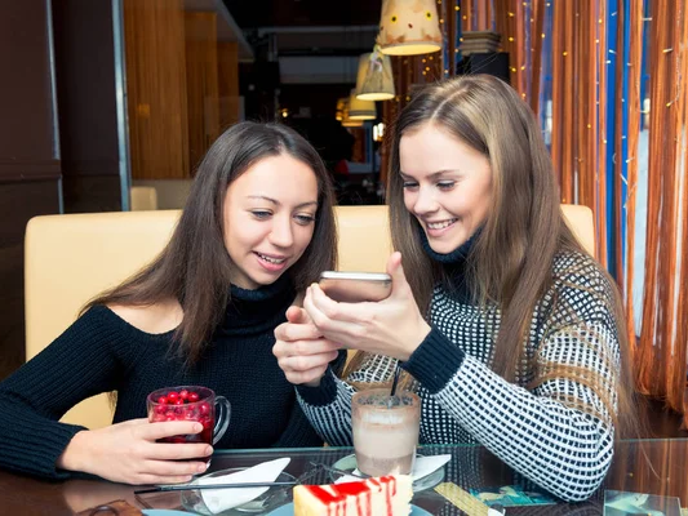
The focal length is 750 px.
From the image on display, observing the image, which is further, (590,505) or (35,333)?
(35,333)

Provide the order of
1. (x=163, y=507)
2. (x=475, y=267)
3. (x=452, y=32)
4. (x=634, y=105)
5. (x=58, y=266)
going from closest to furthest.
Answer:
1. (x=163, y=507)
2. (x=475, y=267)
3. (x=58, y=266)
4. (x=634, y=105)
5. (x=452, y=32)

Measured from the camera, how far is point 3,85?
3195mm

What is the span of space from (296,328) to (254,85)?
21.7ft

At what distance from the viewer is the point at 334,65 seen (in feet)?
30.5

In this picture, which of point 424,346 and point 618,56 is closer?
point 424,346

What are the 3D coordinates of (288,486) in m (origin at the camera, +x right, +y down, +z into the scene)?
(-0.08, 0.34, 1.10)

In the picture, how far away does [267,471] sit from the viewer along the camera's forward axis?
1147 mm

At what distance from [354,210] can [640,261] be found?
263 cm

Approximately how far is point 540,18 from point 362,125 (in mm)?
5179

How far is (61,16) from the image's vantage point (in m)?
4.53

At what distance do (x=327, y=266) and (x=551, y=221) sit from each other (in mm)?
502

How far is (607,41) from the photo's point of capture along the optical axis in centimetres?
386

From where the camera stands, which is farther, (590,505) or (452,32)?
(452,32)

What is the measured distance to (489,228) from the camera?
4.64 feet

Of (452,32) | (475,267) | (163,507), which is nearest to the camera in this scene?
(163,507)

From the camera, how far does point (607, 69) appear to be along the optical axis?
394 centimetres

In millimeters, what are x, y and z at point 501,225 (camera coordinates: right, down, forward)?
(298, -62, 1413)

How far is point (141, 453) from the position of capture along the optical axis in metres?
1.12

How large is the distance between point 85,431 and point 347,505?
1.81 ft

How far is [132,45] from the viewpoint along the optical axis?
4707 mm

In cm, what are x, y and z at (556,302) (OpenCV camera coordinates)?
(39, 8, 135)

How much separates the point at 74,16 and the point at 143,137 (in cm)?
83
